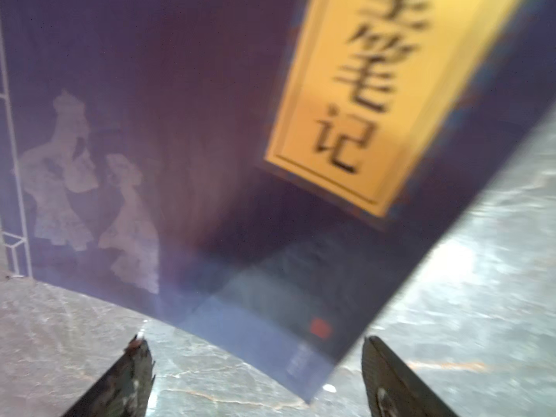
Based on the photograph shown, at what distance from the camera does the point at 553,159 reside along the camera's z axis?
9.9cm

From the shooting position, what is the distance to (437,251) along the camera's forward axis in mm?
118

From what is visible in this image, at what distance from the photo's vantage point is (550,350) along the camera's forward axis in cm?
13.8

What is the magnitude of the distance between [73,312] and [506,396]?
0.249m

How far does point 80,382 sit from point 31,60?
20.1 centimetres

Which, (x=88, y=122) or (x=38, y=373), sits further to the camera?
(x=38, y=373)

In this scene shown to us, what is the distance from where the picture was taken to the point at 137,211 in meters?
0.111

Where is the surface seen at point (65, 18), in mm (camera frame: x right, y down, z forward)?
(-71, -59, 81)

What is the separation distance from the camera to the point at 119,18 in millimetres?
80

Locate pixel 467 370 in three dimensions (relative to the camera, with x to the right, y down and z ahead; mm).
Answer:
(98, 79, 147)

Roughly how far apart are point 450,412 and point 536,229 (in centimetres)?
8.3

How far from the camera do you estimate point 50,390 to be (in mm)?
191

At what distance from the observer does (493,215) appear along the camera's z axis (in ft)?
0.360

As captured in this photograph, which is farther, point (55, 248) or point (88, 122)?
point (55, 248)

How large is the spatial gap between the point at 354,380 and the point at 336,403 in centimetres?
2.4

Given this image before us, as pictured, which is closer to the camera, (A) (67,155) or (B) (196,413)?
(A) (67,155)

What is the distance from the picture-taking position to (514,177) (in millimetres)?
103

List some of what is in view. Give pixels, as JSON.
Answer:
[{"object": "yellow title label", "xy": [372, 92]}, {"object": "dark blue book", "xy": [169, 132]}]
